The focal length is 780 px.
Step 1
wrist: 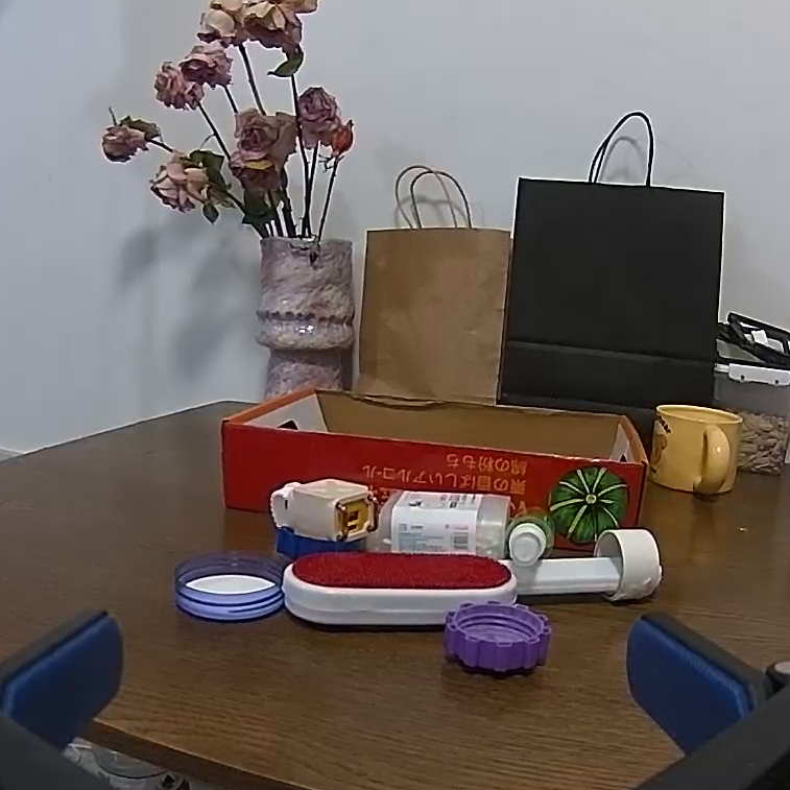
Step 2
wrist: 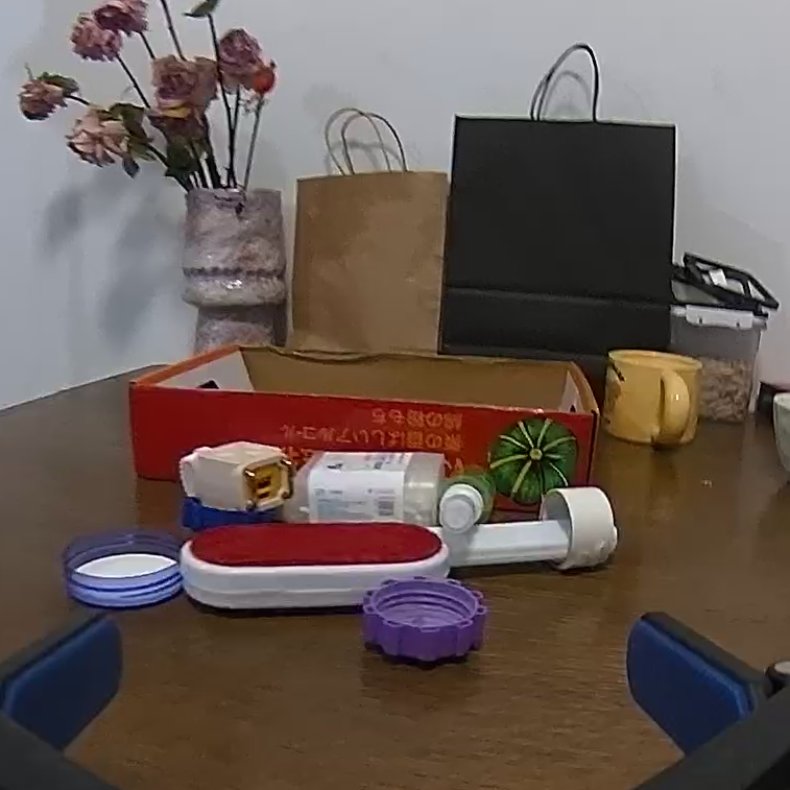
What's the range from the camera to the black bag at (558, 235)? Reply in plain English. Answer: The range from the camera to the black bag at (558, 235) is 0.804 m.
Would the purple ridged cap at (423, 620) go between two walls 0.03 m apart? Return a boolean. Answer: false
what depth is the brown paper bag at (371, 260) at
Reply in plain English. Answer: By my estimate, the brown paper bag at (371, 260) is 0.912 m from the camera.
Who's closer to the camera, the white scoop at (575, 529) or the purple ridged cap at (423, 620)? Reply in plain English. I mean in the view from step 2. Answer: From the camera's viewpoint, the closer of the white scoop at (575, 529) and the purple ridged cap at (423, 620) is the purple ridged cap.
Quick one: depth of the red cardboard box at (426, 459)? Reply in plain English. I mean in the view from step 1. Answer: From where the picture was taken, the red cardboard box at (426, 459) is about 0.568 m away.
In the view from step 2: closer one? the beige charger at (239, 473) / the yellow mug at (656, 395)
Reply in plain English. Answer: Between the beige charger at (239, 473) and the yellow mug at (656, 395), the lens is nearest to the beige charger.
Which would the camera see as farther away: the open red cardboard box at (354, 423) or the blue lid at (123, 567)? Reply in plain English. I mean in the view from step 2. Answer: When the open red cardboard box at (354, 423) and the blue lid at (123, 567) are compared by camera distance, the farther is the open red cardboard box.
